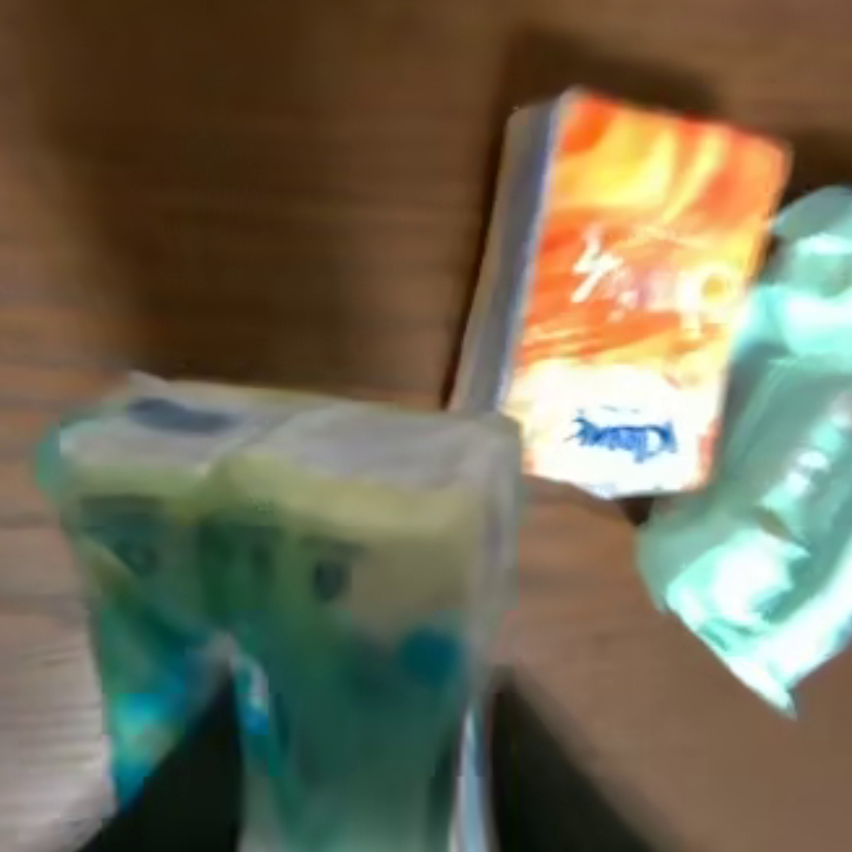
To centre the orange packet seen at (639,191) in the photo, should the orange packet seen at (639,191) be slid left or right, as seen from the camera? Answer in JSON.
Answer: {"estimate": "left"}
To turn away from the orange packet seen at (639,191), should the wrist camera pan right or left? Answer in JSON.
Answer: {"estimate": "left"}
